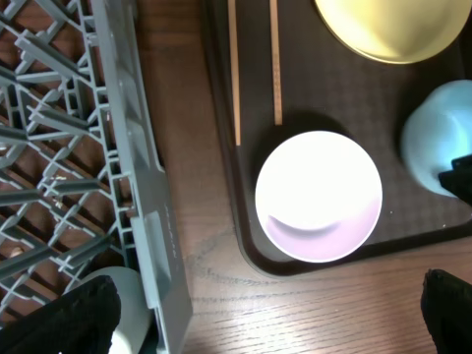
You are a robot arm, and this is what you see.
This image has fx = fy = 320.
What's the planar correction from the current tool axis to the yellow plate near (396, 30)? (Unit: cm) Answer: 14.4 centimeters right, 6.4 centimeters up.
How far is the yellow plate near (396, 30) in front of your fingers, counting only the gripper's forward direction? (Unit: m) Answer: About 0.314 meters.
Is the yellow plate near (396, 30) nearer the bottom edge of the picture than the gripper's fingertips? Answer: No.
